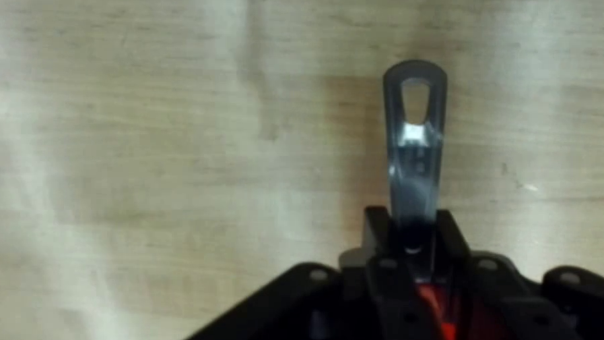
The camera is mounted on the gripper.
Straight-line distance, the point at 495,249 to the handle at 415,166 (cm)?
Best guess: 9.8 cm.
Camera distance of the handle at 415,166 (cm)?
It's about 15.0 cm away.
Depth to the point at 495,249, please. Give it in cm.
It's roughly 22.2 cm from the lens.
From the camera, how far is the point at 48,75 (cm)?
It's about 21.3 cm away.
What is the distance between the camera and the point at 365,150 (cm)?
Somewhere near 21.0 cm.
